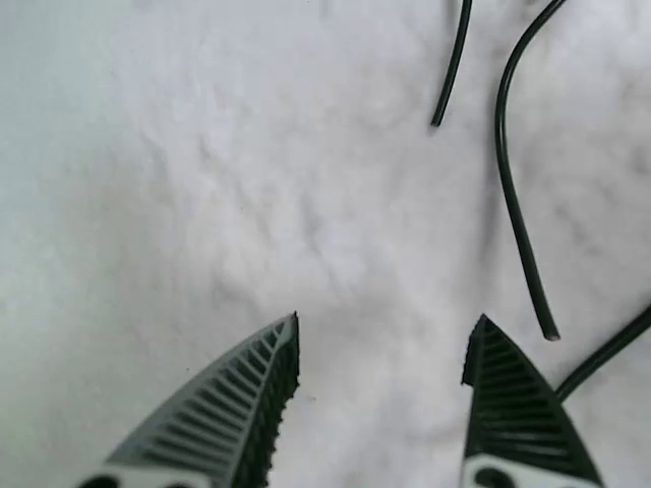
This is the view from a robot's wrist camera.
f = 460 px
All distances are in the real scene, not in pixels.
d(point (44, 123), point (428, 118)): 141 mm
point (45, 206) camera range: 173 mm
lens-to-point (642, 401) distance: 134 mm
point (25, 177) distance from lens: 175 mm
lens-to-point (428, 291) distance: 145 mm
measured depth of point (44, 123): 175 mm
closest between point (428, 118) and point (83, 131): point (428, 118)
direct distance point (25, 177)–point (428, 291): 153 mm
